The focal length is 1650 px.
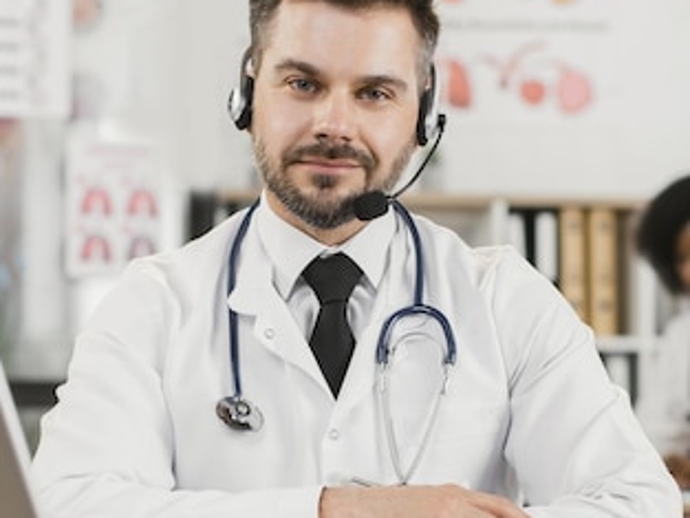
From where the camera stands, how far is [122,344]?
1.76m

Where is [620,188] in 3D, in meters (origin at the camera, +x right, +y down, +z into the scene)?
(0.81, -0.21, 4.90)

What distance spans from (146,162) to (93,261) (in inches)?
12.7

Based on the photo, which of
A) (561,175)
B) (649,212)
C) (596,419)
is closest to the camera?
(596,419)

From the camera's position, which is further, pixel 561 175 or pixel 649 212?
pixel 561 175

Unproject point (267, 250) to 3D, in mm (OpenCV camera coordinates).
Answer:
(-88, -10, 1885)

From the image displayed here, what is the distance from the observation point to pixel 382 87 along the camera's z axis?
184 centimetres

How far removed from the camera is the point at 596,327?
4514 millimetres

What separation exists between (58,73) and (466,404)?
124 inches

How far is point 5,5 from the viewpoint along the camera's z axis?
4693mm

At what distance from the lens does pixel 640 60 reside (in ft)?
16.2

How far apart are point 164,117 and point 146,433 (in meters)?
3.13

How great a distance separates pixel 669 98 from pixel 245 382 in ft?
11.2

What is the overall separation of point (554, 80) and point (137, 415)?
3394mm

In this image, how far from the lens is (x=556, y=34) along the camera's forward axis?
493 centimetres

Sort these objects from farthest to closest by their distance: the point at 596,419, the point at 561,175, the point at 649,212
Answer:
the point at 561,175 > the point at 649,212 > the point at 596,419

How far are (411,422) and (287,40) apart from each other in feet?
1.46

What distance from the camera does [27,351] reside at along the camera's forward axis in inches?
181

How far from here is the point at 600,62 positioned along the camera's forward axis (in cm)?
495

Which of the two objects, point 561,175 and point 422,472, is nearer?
point 422,472

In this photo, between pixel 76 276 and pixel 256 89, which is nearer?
pixel 256 89

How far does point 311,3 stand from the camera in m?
1.85

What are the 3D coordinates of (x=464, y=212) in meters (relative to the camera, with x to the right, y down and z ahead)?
(0.34, -0.13, 4.78)
